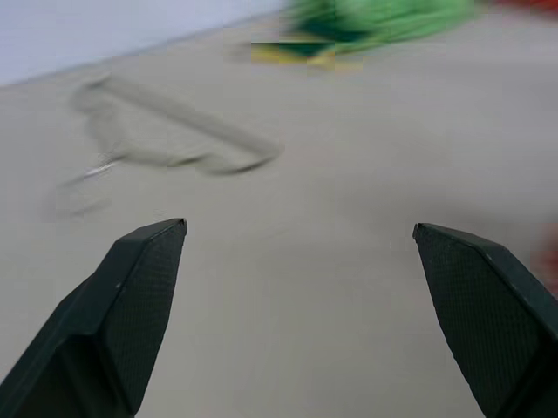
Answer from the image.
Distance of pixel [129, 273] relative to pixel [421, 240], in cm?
It's about 8 centimeters.

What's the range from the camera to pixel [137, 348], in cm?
Looks like 7 centimeters.

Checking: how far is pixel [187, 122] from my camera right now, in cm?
Approximately 40 centimeters.

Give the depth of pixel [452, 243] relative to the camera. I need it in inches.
Maybe 3 inches.

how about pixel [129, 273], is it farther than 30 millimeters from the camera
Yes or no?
yes

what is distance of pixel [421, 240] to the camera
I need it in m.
Approximately 0.10 meters.

